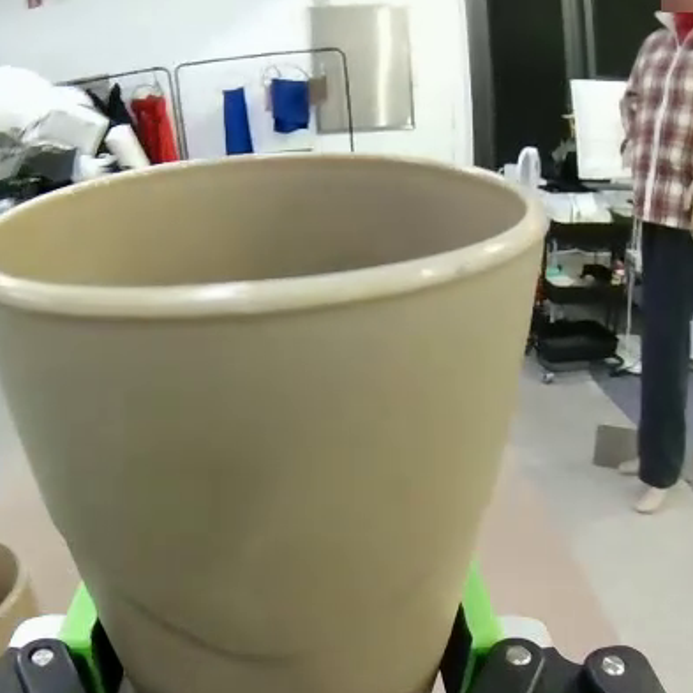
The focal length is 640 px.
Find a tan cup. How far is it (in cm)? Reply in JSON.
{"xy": [258, 355], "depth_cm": 5.8}
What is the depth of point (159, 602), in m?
0.08
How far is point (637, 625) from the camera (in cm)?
135.7
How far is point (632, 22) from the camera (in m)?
3.30
